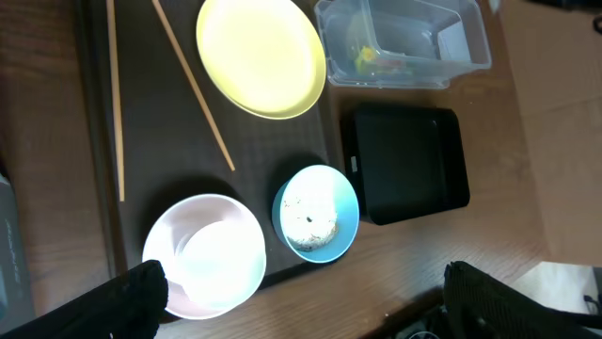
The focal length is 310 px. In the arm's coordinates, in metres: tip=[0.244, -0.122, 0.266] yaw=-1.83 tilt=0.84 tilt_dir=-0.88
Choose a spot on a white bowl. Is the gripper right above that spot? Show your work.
White bowl: at (203, 210)
Where the gripper would land: (164, 243)
Offset right in the picture ≈ 0.033 m
Offset up in the picture ≈ 0.034 m
Picture right, in the arm's axes = (cos(yaw), sin(yaw)) = (cos(-1.83), sin(-1.83)) = (-0.256, -0.967)
Picture up, in the arm's axes = (-sin(yaw), cos(yaw)) = (0.967, -0.256)
Move = offset right × picture right + offset up × picture up = 0.033 × (-0.256, -0.967) + 0.034 × (0.967, -0.256) = (0.024, -0.041) m
Goal = tip + move = (0.244, -0.122) + (0.024, -0.041) = (0.268, -0.163) m
Distance to move = √(0.024² + (-0.041)²) = 0.048 m
Lined up (within 0.02 m)? 0.048 ≥ 0.02, so no
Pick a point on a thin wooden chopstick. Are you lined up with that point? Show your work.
Thin wooden chopstick: at (203, 104)
Where the gripper would land: (164, 243)
Offset right in the picture ≈ 0.031 m
Offset up in the picture ≈ 0.159 m
Picture right, in the arm's axes = (cos(yaw), sin(yaw)) = (cos(-1.83), sin(-1.83)) = (-0.256, -0.967)
Picture up, in the arm's axes = (-sin(yaw), cos(yaw)) = (0.967, -0.256)
Move = offset right × picture right + offset up × picture up = 0.031 × (-0.256, -0.967) + 0.159 × (0.967, -0.256) = (0.146, -0.071) m
Goal = tip + move = (0.244, -0.122) + (0.146, -0.071) = (0.390, -0.193) m
Distance to move = √(0.146² + (-0.071)²) = 0.162 m
Lined up (within 0.02 m)? 0.162 ≥ 0.02, so no
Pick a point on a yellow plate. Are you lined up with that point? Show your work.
Yellow plate: at (258, 40)
Where the gripper would land: (164, 243)
Offset right in the picture ≈ 0.094 m
Offset up in the picture ≈ 0.264 m
Picture right, in the arm's axes = (cos(yaw), sin(yaw)) = (cos(-1.83), sin(-1.83)) = (-0.256, -0.967)
Picture up, in the arm's axes = (-sin(yaw), cos(yaw)) = (0.967, -0.256)
Move = offset right × picture right + offset up × picture up = 0.094 × (-0.256, -0.967) + 0.264 × (0.967, -0.256) = (0.231, -0.158) m
Goal = tip + move = (0.244, -0.122) + (0.231, -0.158) = (0.475, -0.280) m
Distance to move = √(0.231² + (-0.158)²) = 0.280 m
Lined up (within 0.02 m)? 0.280 ≥ 0.02, so no
